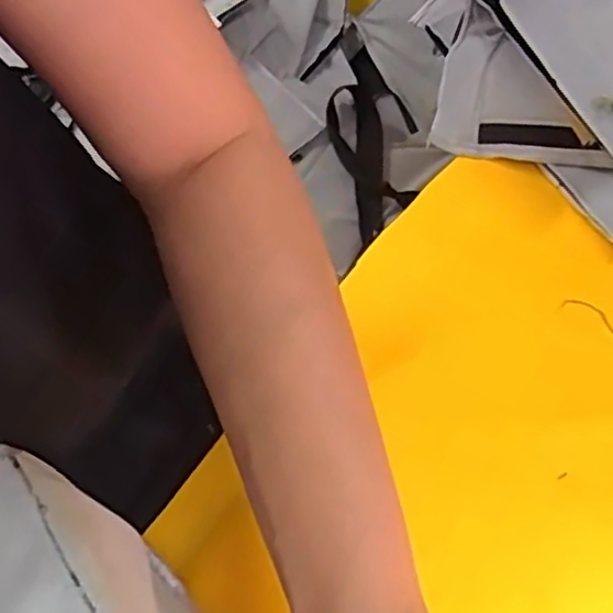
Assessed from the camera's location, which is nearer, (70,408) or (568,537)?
(70,408)

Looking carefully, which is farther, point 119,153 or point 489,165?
point 489,165

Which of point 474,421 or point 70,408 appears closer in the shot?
point 70,408

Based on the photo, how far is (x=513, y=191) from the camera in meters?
0.44

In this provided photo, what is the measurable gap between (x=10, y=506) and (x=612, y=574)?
26.1 centimetres

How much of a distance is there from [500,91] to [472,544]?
27.0 centimetres

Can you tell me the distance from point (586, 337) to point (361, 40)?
73.0cm

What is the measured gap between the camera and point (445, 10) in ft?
1.66

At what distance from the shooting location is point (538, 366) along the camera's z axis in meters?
0.37

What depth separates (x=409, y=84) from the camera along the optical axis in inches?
38.31

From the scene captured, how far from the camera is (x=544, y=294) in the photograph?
15.46 inches

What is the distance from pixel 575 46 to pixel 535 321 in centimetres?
15.4

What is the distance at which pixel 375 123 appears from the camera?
3.109 feet

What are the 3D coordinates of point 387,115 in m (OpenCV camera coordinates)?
(0.120, -0.280, 1.007)

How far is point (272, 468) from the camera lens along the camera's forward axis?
234mm

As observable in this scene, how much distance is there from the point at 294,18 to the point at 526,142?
2.293ft

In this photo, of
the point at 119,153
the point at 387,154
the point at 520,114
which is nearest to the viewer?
the point at 119,153

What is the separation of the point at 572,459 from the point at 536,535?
0.04m

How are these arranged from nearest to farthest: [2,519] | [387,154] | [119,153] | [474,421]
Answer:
[2,519] → [119,153] → [474,421] → [387,154]

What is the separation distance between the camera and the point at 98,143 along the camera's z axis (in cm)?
30.3

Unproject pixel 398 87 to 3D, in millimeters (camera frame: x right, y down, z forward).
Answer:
(132, -312, 971)

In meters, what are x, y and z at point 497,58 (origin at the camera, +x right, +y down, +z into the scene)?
(0.122, -0.159, 0.430)

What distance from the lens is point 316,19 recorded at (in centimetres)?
100.6
